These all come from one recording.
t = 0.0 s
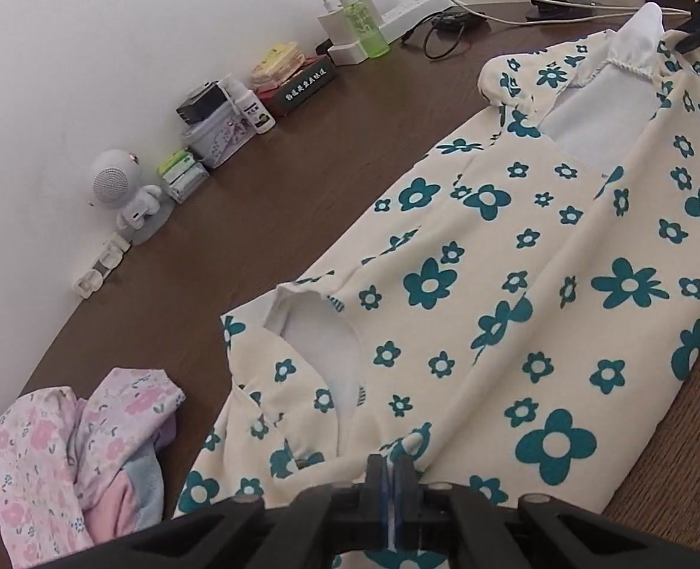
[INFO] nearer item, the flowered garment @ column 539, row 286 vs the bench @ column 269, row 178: flowered garment
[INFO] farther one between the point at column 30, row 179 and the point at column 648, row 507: point at column 30, row 179
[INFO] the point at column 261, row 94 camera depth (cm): 59.6
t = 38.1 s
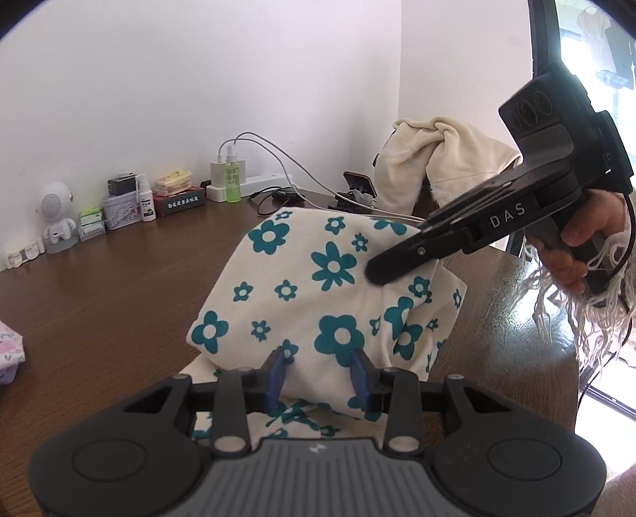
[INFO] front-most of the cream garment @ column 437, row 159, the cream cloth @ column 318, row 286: cream cloth
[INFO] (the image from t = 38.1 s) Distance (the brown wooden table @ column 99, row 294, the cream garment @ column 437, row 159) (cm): 86.2
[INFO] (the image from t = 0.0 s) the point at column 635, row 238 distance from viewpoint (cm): 17.4
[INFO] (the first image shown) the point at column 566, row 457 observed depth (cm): 14.1
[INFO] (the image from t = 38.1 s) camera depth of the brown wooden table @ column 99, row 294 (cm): 28.7
